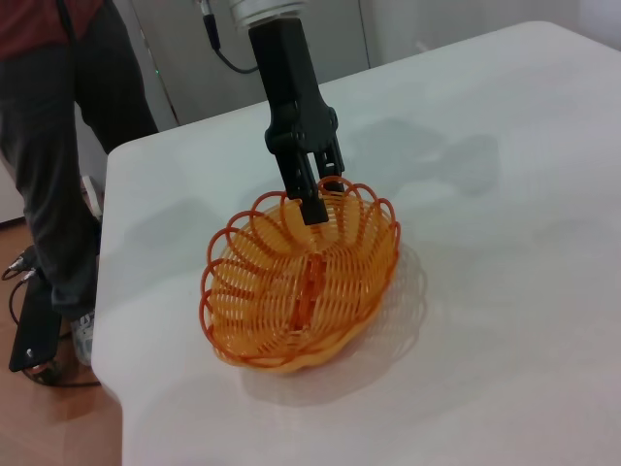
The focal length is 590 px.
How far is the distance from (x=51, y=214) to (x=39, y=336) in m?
0.333

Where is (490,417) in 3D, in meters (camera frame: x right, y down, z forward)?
(0.101, 0.106, 0.345)

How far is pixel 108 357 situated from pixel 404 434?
227 mm

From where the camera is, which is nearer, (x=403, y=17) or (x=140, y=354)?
(x=140, y=354)

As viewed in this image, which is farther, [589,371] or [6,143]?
[6,143]

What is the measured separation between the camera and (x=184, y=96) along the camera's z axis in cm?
189.0

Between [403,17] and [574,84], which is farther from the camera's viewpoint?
[403,17]

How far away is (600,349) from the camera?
369 mm

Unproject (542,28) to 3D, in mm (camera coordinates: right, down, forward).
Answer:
(300, -275, 790)

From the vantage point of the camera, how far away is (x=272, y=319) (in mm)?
409

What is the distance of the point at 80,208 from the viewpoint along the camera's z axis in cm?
137.3

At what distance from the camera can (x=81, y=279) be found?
4.739 feet

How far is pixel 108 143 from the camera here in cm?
142.5

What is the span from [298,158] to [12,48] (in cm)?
93.8

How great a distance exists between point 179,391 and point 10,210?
198.2 centimetres

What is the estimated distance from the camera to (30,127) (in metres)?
1.189

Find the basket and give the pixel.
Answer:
(302, 282)

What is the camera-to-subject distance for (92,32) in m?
1.243
